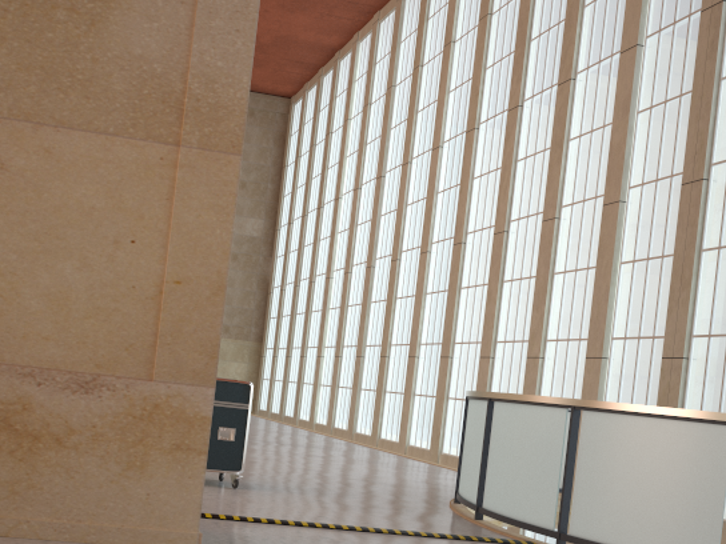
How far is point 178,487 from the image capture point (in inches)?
401

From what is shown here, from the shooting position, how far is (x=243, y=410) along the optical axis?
16.6 metres

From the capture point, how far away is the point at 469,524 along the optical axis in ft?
50.2

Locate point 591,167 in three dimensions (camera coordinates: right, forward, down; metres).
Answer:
(5.43, 28.62, -2.46)

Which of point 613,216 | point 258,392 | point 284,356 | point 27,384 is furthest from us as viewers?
point 258,392

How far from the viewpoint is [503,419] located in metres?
15.4

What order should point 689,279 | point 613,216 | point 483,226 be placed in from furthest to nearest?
point 483,226 → point 613,216 → point 689,279

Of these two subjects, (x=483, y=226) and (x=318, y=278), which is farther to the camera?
(x=318, y=278)

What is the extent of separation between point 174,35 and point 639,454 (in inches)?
255

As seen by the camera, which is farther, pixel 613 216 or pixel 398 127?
pixel 398 127

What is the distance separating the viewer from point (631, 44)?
27.3m

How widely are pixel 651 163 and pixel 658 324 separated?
144 inches

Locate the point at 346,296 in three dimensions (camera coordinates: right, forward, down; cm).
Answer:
(-69, 4870, 103)

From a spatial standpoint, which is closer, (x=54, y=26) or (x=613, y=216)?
(x=54, y=26)

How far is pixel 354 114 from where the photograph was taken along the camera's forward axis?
5227 centimetres

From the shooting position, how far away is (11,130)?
10.0 meters

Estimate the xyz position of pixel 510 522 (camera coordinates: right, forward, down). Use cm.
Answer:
(184, 1461, 312)

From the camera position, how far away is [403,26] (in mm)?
46504

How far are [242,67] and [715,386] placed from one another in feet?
47.0

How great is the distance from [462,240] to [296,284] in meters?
23.1

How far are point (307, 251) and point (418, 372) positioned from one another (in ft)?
65.1

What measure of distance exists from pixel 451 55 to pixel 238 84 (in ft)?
98.8

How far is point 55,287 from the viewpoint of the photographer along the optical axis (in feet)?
33.0
